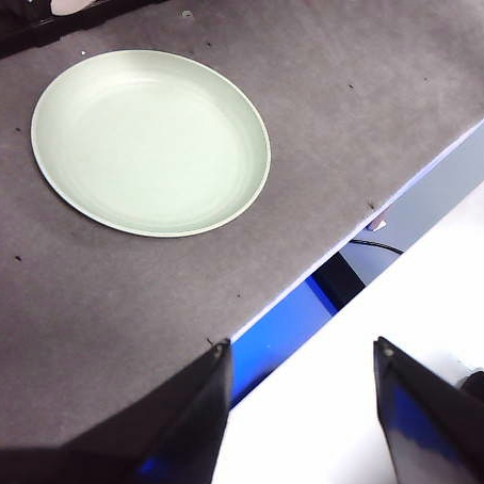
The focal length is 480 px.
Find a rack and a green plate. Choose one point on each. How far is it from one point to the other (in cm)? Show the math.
Rack: at (18, 26), depth ~ 43.9 cm
Green plate: at (151, 142), depth ~ 44.4 cm
Gap across the image ~ 15.9 cm
Depth gap = 44.4 - 43.9 = 0.5 cm
Straight-line distance = sqrt(gap across the image**2 + depth gap**2) = sqrt(15.9**2 + 0.5**2) = 15.9 cm
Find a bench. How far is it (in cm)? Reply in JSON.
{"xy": [381, 96], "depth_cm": 57.4}
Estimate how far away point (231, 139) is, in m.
0.471
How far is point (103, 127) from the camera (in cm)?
43.6
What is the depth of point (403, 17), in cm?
65.2
